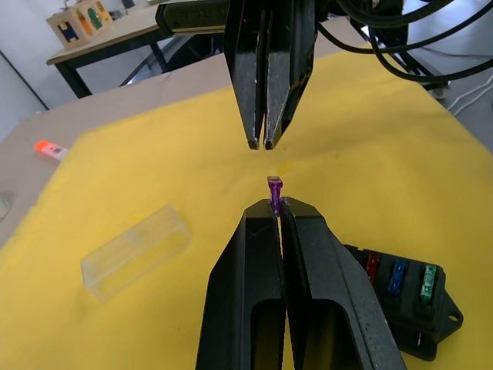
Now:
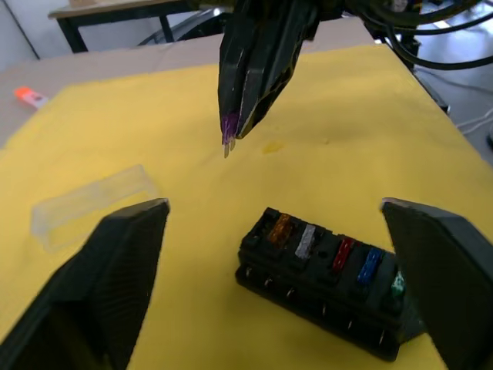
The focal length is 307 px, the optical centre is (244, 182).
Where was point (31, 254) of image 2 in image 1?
[87, 305]
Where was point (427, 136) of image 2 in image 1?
[430, 134]
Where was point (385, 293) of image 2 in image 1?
[415, 300]
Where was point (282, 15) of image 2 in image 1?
moved
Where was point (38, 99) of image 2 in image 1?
[58, 150]
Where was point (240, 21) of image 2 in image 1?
moved
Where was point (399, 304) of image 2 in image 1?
[430, 308]
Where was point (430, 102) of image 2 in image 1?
[428, 98]
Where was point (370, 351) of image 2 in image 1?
[411, 353]
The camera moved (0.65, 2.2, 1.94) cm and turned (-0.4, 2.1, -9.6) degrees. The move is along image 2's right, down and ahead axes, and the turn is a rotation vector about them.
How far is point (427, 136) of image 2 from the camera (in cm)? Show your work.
Match in image 1: (430, 134)
Lens distortion: small
Corrected for the turn = (430, 134) rotated by (0.4, -2.1, 9.6) degrees = (421, 163)
Shift in y = 163 − 136 = 27 px
Pixels from centre = 163 − 182 = -19 px
Depth = (focal length × move down − pixels from centre × move ahead) / shift = (307 × 2.2 − (-19) × 1.94) / 27 = (675.4 − (-36.86)) / 27 = 712.26 / 27 = 26.4 cm
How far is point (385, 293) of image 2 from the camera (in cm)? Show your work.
Match in image 1: (415, 300)
Lens distortion: small
Corrected for the turn = (415, 300) rotated by (0.4, -2.1, 9.6) degrees = (379, 321)
Shift in y = 321 − 293 = 28 px
Pixels from centre = 321 − 182 = 139 px
Depth = (focal length × move down − pixels from centre × move ahead) / shift = (307 × 2.2 − 139 × 1.94) / 28 = (675.4 − 269.66) / 28 = 405.74 / 28 = 14.5 cm
